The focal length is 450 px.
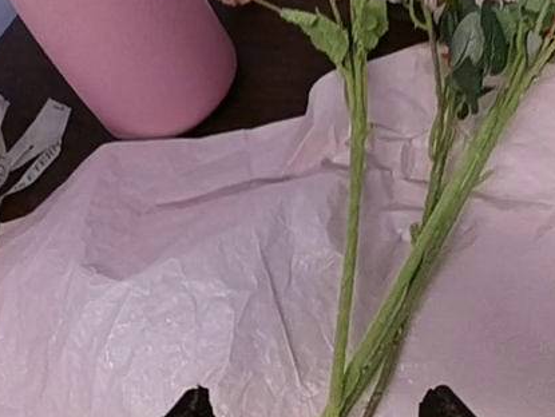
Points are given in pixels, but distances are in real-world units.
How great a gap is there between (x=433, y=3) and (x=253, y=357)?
0.25 m

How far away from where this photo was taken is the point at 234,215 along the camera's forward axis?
0.25 meters

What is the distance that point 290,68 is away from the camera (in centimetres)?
33.4

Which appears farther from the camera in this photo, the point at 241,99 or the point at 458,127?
the point at 241,99

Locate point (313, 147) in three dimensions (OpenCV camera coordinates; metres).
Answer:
(0.022, -0.038, 0.280)

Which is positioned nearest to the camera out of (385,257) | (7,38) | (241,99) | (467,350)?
(467,350)

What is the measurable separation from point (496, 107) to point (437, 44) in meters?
0.08

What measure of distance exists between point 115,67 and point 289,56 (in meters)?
0.14

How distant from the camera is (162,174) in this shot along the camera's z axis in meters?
0.30

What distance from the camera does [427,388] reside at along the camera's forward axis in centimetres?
20.5

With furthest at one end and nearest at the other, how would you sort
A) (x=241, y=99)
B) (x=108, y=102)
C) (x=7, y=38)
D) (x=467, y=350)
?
(x=7, y=38)
(x=241, y=99)
(x=108, y=102)
(x=467, y=350)

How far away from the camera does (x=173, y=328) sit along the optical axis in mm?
234

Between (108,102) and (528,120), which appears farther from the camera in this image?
(108,102)

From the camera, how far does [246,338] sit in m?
0.23

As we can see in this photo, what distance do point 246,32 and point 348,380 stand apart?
29.1 centimetres

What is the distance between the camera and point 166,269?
241mm

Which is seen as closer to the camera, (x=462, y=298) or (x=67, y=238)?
(x=462, y=298)

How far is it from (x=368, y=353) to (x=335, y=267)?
0.162ft

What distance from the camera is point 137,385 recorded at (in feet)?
0.76

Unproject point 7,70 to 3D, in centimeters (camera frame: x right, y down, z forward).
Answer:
(-35.1, -16.9, 49.6)

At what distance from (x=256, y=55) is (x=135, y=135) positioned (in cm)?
11.6

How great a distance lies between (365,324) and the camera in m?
0.23

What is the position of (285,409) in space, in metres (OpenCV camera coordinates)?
(0.003, 0.104, 0.221)
